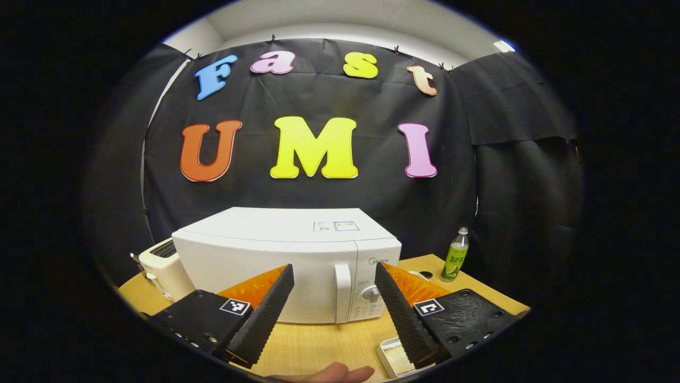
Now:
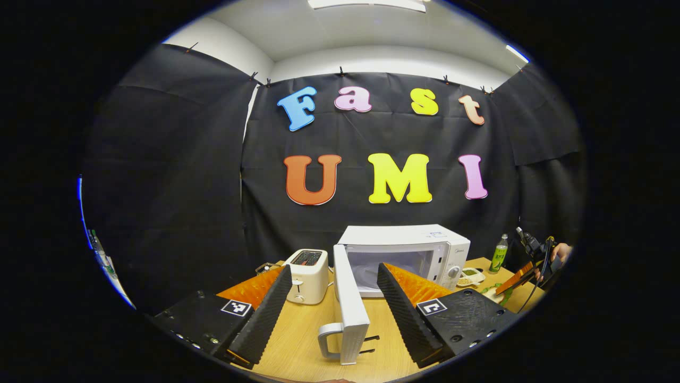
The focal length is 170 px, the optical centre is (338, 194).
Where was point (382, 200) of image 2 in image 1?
[288, 174]
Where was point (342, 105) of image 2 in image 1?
[258, 68]
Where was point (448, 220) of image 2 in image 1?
[381, 204]
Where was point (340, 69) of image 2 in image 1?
[272, 37]
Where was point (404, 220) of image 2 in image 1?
[316, 201]
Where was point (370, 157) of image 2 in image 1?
[277, 121]
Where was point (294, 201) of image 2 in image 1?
[186, 178]
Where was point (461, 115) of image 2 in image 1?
[408, 82]
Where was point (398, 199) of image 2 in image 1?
[310, 173]
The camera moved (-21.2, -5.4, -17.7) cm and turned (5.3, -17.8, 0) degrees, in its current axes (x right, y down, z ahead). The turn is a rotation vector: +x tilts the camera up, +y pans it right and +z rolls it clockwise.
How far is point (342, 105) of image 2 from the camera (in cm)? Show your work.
Same point in image 1: (258, 68)
Lens distortion: too large to triangulate
Depth ≈ 86.0 cm
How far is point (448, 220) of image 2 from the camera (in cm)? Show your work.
Same point in image 1: (381, 204)
Lens distortion: too large to triangulate
Depth ≈ 74.6 cm
